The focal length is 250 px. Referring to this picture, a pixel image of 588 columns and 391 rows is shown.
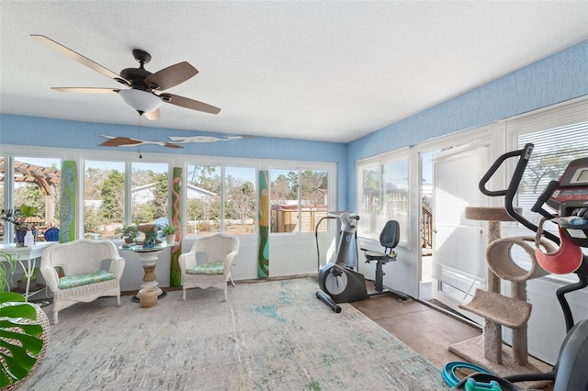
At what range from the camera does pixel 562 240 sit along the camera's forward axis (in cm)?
134

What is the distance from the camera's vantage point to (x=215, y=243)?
393 centimetres

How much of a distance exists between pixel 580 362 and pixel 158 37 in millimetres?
3112

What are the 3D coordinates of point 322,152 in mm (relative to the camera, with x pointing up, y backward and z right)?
(838, -4855, 567)

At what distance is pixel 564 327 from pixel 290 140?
13.2 ft

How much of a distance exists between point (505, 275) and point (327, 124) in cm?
278

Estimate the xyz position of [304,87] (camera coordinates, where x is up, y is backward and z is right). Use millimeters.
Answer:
(1115, -2557, 109)

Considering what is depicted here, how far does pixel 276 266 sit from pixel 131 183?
108 inches

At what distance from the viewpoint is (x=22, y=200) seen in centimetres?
350

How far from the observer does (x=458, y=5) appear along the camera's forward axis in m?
1.47

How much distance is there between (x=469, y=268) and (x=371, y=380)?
5.85 feet

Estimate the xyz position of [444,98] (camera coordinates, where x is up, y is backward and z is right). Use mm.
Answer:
(1104, -2820, 1711)

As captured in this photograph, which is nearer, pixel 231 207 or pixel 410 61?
pixel 410 61

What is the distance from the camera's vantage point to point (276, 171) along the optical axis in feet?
15.2

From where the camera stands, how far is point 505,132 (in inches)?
92.4

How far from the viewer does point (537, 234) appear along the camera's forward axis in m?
1.38

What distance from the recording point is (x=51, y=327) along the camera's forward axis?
103 inches

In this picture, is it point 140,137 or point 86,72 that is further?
point 140,137

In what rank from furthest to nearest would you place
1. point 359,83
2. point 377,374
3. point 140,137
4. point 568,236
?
point 140,137
point 359,83
point 377,374
point 568,236

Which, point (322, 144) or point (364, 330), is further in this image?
point (322, 144)

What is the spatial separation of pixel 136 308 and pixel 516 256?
4.20 meters

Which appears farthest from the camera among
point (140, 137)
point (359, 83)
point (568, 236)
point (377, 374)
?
point (140, 137)

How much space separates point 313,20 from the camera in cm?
159
